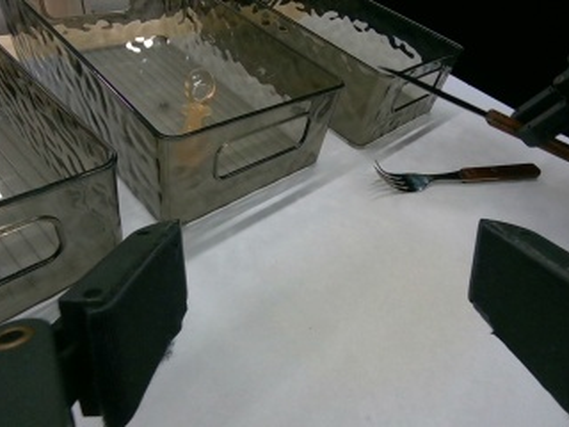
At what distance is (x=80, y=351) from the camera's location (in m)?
0.066

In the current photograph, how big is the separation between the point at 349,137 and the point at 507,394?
24.1 cm

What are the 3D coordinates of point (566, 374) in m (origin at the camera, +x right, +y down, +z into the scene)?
(0.051, 0.029, 0.067)

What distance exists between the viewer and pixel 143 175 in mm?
244

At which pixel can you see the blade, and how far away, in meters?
(438, 91), 0.383 meters

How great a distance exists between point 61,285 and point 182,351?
74 mm

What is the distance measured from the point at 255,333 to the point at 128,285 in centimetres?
15.9

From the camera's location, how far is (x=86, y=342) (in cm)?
6.5

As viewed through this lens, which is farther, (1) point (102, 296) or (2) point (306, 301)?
(2) point (306, 301)

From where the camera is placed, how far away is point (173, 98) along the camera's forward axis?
0.362 metres

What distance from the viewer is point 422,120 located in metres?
0.430

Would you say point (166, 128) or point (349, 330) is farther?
point (166, 128)

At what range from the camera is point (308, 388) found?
20.3 centimetres

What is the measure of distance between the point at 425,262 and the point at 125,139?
22.2cm

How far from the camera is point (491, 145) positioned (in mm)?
423

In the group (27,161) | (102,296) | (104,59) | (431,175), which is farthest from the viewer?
(104,59)

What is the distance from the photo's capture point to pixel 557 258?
71mm

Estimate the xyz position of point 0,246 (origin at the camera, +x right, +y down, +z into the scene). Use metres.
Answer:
(-0.160, 0.019, 0.223)
